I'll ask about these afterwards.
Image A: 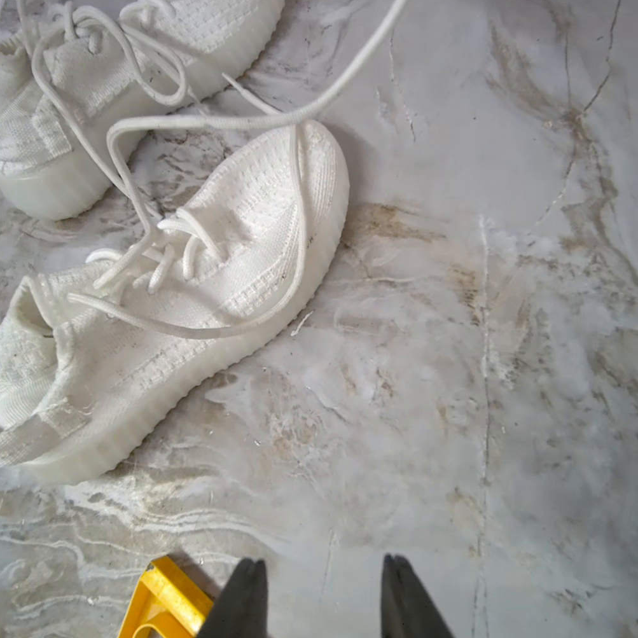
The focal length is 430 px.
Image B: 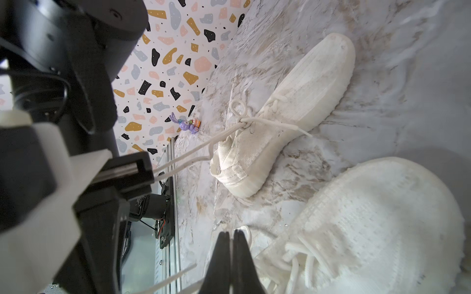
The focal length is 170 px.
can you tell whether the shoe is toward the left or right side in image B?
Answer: right
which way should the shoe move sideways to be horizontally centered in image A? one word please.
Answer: right
